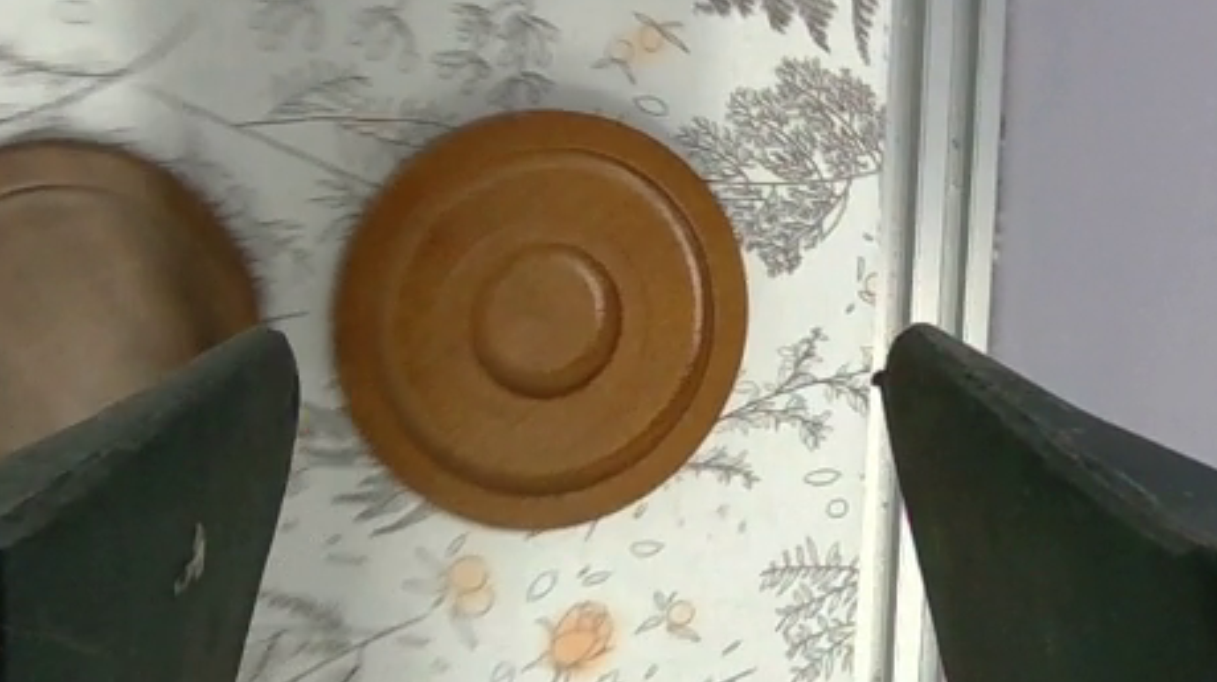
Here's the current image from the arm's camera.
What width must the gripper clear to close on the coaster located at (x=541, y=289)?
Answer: About 0.107 meters.
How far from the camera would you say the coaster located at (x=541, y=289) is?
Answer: About 0.295 meters.
